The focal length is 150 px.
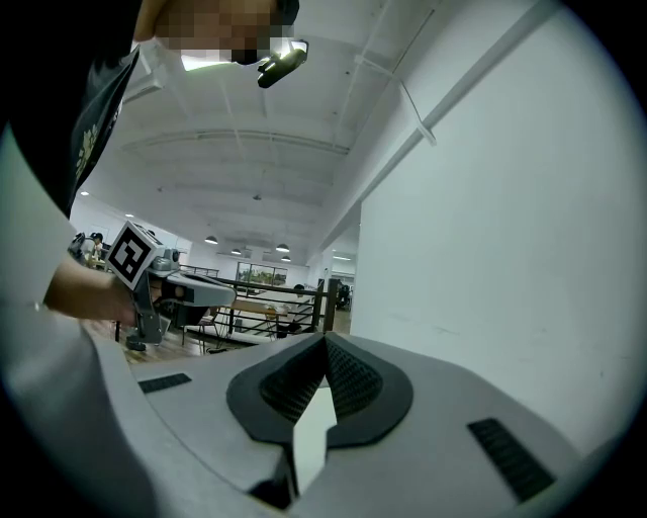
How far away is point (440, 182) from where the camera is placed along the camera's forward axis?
2.007ft

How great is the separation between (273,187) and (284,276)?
3243 mm

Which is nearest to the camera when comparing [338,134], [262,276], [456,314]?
[456,314]

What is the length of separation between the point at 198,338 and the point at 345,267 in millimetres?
4444

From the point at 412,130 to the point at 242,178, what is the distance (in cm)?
415.2

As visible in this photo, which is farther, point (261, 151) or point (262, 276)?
point (262, 276)

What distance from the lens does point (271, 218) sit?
5508 mm

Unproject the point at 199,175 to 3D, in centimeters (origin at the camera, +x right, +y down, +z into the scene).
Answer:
(-349.5, -230.7, 325.5)

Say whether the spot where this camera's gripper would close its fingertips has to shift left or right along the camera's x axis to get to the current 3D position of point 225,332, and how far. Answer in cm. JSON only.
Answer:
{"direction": "left", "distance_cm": 169.1}

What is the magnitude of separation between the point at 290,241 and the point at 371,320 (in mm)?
5051

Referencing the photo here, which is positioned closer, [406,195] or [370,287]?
[406,195]

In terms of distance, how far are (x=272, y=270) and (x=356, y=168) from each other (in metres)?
4.701

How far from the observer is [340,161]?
282.4cm

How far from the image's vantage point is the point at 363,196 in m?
1.579

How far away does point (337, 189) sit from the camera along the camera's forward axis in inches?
114.32

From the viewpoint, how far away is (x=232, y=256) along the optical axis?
5.413 m

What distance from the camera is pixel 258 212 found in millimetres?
5315

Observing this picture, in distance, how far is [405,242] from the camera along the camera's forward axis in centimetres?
85.7

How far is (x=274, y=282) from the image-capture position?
18.043ft

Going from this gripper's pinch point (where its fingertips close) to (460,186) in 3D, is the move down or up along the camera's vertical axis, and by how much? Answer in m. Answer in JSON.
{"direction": "up", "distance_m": 0.363}

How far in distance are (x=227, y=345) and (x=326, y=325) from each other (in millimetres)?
1684

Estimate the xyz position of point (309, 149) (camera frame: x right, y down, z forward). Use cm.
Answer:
(-26.1, -193.5, 237.7)

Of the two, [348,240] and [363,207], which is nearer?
[363,207]

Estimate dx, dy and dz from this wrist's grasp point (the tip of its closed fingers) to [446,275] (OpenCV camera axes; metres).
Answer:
(0.526, 0.023, 0.441)

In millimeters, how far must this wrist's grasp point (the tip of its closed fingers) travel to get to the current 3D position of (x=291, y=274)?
5847

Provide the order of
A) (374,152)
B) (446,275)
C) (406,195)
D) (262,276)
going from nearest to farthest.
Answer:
(446,275)
(406,195)
(374,152)
(262,276)

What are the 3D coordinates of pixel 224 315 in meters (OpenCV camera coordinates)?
(-1.727, 0.995, 2.284)
